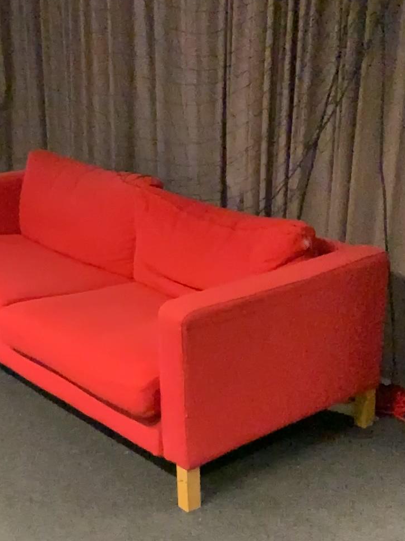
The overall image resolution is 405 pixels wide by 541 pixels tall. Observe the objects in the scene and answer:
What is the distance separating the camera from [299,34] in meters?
3.27

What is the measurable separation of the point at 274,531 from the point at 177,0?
2282mm

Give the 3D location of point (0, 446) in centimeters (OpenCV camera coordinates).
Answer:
(-69, 60, 300)

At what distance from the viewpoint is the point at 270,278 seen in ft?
8.74

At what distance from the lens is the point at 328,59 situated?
3212 mm

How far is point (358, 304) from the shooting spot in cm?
295

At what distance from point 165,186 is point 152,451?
5.70ft

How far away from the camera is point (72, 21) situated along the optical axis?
442 centimetres

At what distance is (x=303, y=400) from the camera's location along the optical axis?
2.85 m

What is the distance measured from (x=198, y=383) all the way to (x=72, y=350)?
0.51 meters

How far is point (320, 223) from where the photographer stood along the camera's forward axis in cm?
336

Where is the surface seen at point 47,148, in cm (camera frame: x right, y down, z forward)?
(-82, -65, 473)

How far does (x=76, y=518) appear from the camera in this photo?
8.54 feet

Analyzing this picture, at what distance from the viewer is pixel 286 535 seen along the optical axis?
2521 mm

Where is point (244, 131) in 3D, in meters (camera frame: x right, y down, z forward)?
(0.17, -0.55, 3.56)
